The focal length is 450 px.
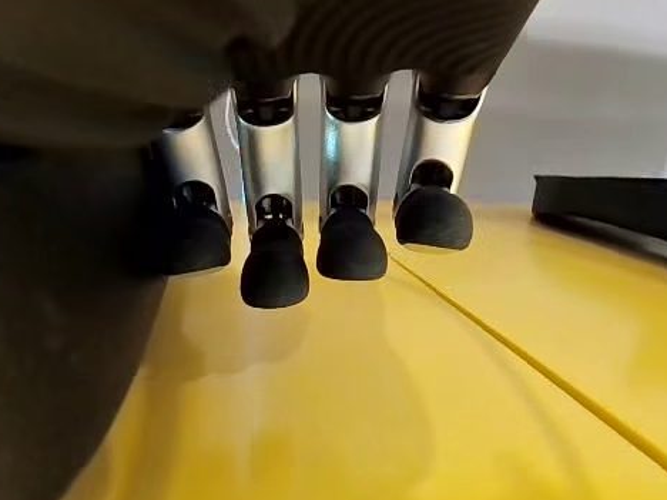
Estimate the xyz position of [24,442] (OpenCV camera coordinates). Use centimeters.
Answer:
(-5.1, 3.2, 7.1)

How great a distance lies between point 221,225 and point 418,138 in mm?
56

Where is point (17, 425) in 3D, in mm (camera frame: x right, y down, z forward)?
(-52, 29, 71)

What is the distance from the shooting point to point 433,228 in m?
0.12

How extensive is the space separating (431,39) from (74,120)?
6.1 centimetres

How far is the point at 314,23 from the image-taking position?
0.267 feet

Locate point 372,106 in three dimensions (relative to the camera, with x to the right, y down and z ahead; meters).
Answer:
(0.010, -0.037, 0.120)

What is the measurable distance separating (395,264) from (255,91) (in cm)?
18.8

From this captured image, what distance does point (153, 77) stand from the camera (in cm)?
6.3

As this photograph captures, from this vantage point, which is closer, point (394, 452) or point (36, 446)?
point (36, 446)

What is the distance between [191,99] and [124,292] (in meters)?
0.05

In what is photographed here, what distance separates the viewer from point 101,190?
95mm

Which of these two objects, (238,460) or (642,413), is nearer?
(238,460)

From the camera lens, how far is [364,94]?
0.11 m

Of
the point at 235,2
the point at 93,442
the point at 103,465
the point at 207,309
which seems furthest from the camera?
the point at 207,309

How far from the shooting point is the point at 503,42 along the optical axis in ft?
0.29

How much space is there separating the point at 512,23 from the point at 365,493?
0.351 feet

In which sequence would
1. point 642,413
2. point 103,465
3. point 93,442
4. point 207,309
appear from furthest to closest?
point 207,309 → point 642,413 → point 103,465 → point 93,442

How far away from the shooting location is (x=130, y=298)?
101mm

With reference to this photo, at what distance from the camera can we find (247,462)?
0.384ft

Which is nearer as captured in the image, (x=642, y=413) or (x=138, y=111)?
(x=138, y=111)

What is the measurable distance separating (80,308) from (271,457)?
6.4 cm

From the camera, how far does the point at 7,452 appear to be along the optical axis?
0.225 feet
